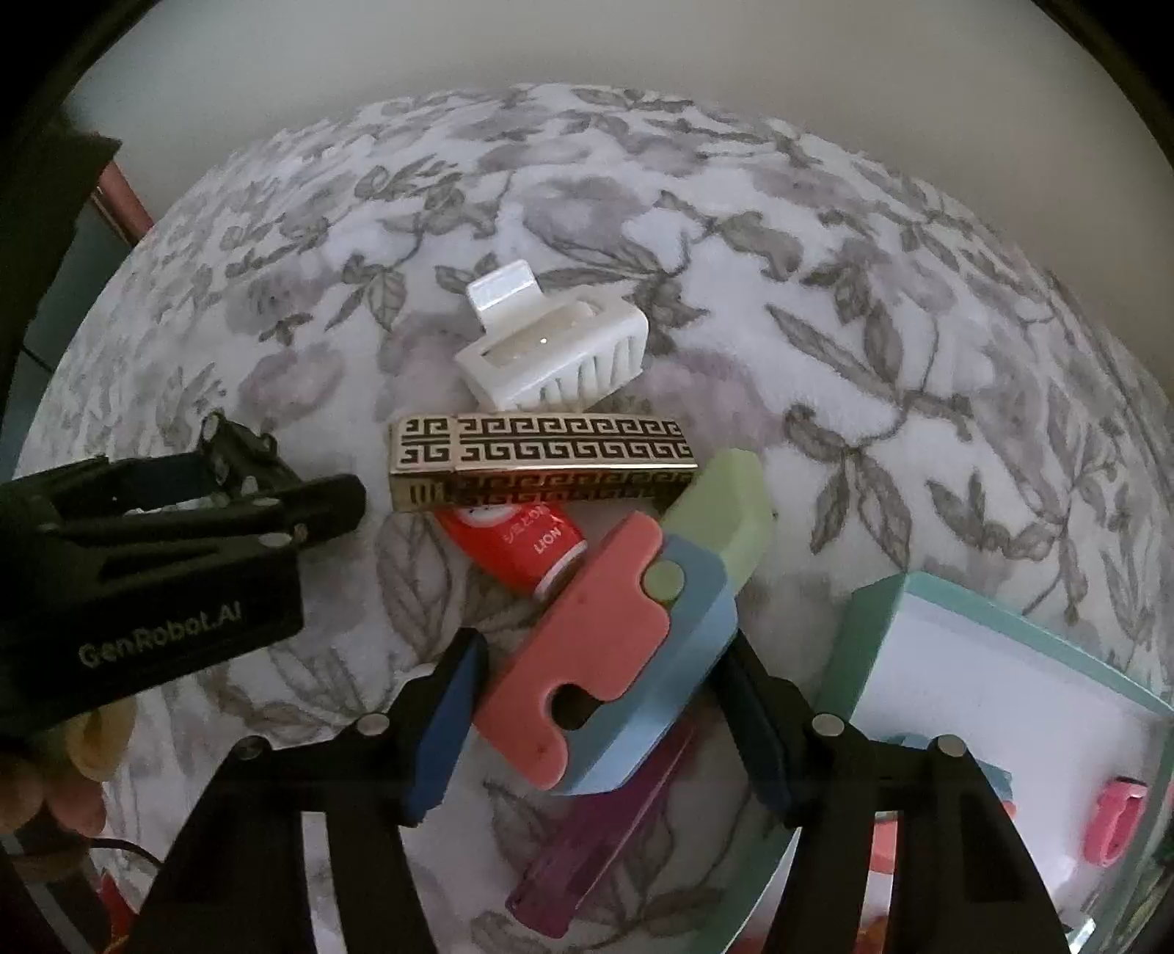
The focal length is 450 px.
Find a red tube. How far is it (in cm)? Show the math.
Pixel: (523, 547)
Opposite edges: (480, 568), (536, 502)
Size in the image = √((536 − 480)² + (568 − 502)²) = 87 px
True size ≈ 2.3 cm
Distance = focal length × true size / size in the image = 450 × 2.3 / 87 = 11.9 cm
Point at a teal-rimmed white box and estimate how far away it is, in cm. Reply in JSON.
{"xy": [872, 624], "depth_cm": 9.5}
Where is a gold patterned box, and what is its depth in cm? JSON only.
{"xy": [541, 458], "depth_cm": 10.9}
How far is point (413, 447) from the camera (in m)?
0.10
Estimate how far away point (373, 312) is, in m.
0.17
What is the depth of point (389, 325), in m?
0.16
